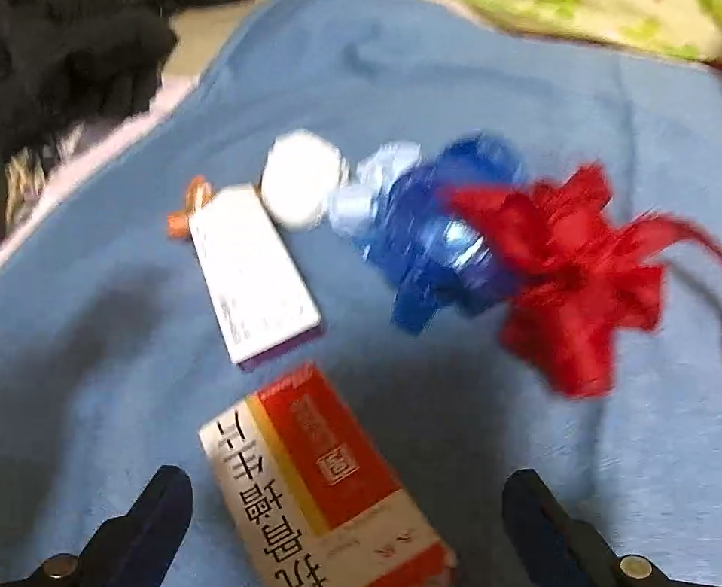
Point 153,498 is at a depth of 0.08 m.
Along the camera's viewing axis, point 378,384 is 0.19 m out.
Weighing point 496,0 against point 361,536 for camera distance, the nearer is point 361,536.
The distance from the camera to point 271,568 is 0.11 m.
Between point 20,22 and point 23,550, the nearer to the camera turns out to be point 23,550.
